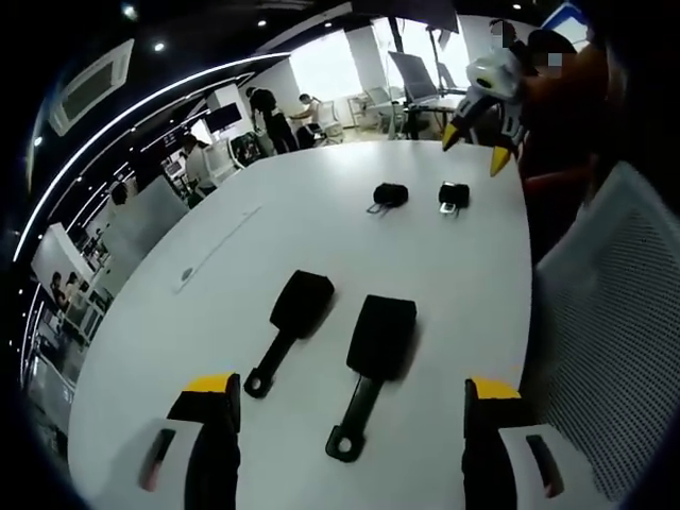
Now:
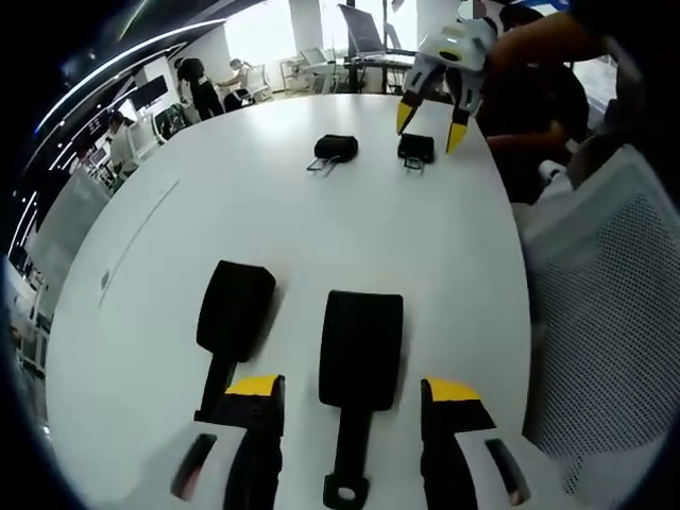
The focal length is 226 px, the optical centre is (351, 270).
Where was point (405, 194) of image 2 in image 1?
[438, 233]
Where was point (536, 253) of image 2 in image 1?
[545, 281]
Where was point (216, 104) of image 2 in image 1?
[289, 136]
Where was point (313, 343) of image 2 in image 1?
[353, 331]
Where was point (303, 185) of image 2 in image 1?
[363, 222]
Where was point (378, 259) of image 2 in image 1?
[409, 280]
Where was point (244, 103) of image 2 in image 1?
[317, 137]
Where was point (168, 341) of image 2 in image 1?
[243, 322]
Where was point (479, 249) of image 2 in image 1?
[491, 277]
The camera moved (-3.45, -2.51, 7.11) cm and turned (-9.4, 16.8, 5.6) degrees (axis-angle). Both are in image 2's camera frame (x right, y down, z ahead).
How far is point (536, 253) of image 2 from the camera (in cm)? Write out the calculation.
In image 1: (545, 281)
Lens distortion: too large to triangulate
Estimated depth ≈ 18.5 cm
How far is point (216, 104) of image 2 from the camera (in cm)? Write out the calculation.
In image 1: (289, 136)
Lens distortion: too large to triangulate
Estimated depth ≈ 194.8 cm
